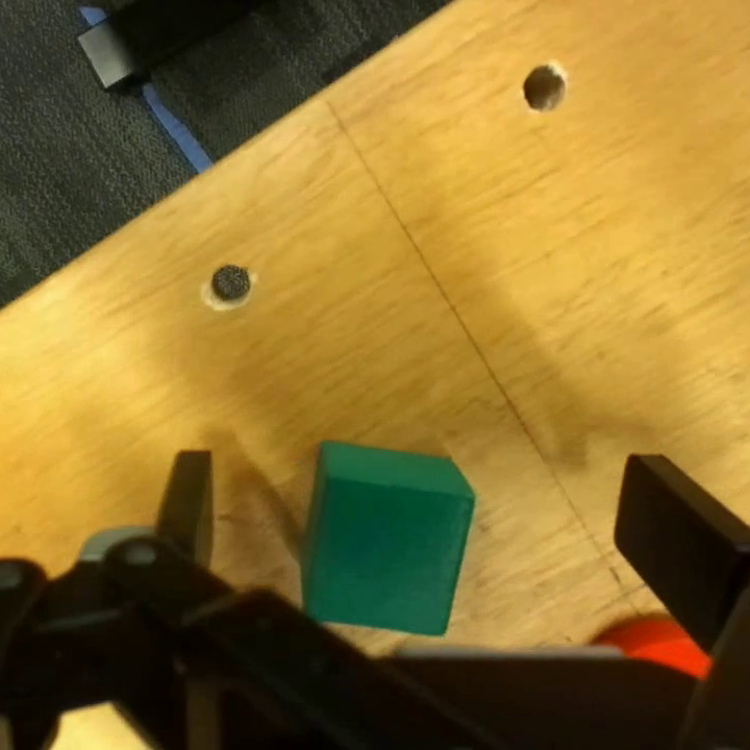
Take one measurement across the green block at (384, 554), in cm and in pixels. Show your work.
Actual span: about 3.9 cm
Edge pixels: (374, 628), (399, 451)
Apparent span = sqrt((399 - 374)^2 + (628 - 451)^2) = 179 px
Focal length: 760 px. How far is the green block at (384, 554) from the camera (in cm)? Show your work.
Distance = focal length * actual span / apparent span = 760 * 3.9 / 179 = 16.6 cm
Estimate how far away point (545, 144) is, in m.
0.17
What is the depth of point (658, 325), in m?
0.17
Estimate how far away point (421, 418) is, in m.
0.18
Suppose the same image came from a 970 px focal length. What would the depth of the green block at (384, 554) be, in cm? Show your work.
Distance = focal length * actual span / apparent span = 970 * 3.9 / 179 = 21.1 cm
